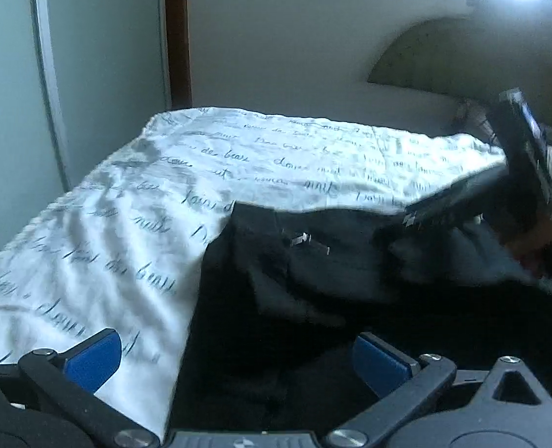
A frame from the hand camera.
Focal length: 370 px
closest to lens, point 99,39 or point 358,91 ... Point 99,39
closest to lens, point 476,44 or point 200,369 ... Point 200,369
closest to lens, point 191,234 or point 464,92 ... Point 191,234
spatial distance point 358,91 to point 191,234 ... 1.21 m
